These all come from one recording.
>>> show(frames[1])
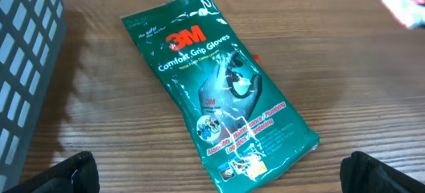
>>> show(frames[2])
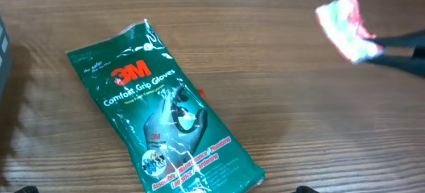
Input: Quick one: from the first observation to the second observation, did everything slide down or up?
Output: down
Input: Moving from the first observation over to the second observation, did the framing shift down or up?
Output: up
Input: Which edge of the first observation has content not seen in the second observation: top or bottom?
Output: bottom
